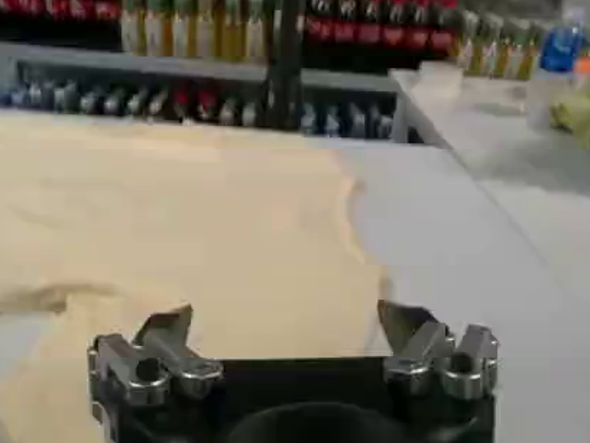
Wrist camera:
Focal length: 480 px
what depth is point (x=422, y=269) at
Estimated at 454 millimeters.

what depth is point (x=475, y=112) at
Estimated at 969 millimeters.

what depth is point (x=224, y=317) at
Estimated at 365 millimeters.

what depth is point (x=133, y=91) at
Estimated at 1566 millimeters.

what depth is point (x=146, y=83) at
Estimated at 1607 millimeters.

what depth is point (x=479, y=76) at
Estimated at 1429 millimeters.

